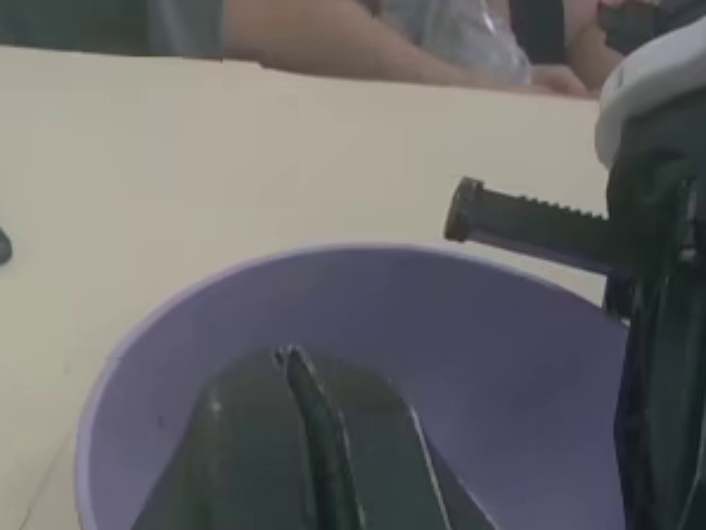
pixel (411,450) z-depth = 7 cm.
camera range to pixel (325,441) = 7 cm.
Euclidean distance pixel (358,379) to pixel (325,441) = 1 cm.
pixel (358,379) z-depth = 8 cm.
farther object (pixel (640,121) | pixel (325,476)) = Pixel (640,121).
